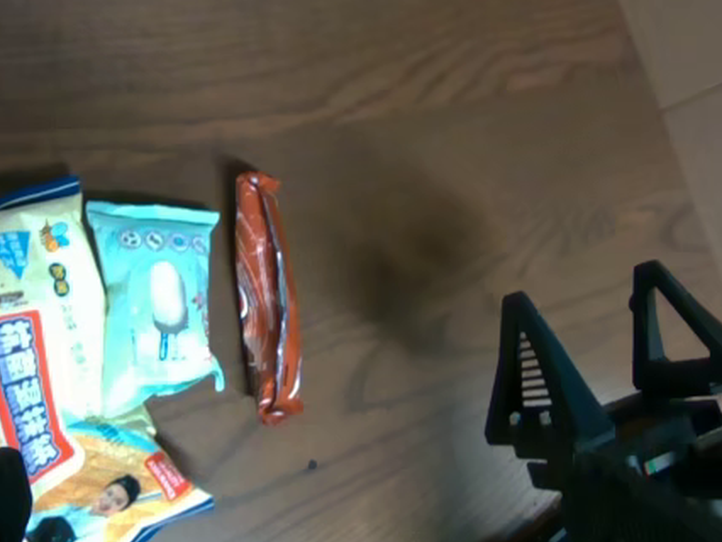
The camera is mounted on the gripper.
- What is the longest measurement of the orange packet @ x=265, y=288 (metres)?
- It comes to about 0.171 metres.
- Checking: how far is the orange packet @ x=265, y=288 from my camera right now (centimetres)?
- 37.0 centimetres.
